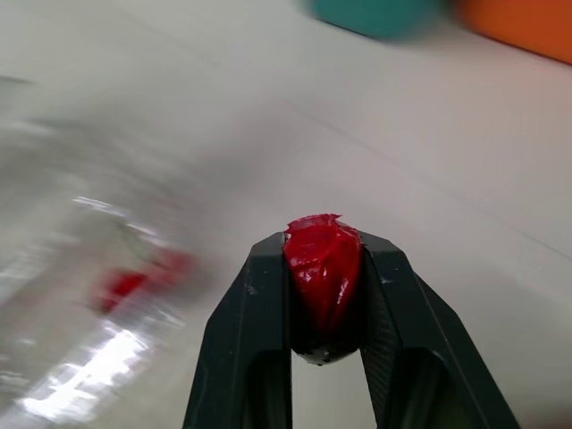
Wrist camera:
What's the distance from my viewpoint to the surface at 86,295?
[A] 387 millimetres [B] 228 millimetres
B
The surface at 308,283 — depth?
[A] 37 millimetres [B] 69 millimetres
B
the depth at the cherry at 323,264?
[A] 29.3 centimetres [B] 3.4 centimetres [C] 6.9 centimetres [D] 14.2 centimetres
C
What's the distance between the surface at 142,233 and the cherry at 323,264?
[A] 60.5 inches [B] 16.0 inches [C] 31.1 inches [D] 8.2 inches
D
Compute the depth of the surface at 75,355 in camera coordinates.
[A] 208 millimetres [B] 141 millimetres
A
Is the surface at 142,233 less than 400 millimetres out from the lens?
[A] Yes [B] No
A
